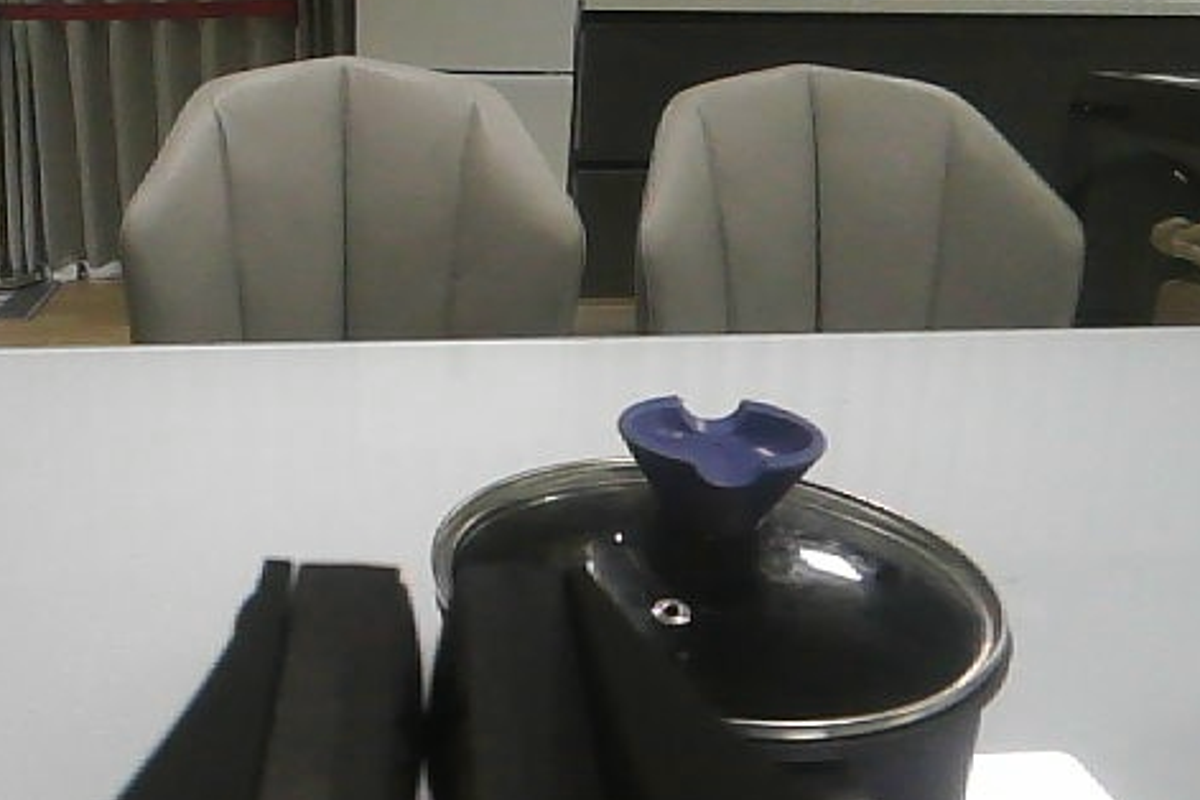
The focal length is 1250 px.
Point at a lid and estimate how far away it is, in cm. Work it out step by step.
Position in the image: (834, 566)
Edge pixels: (521, 474), (995, 679)
Apparent size = √((995 − 521)² + (679 − 474)²) = 516 px
Actual size ≈ 16.9 cm
Distance from the camera = focal length × actual size ÷ apparent size = 1250 × 16.9 ÷ 516 = 40.9 cm
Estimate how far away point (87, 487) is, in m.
0.652
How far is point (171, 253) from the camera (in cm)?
123.1
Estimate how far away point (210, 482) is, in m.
0.663
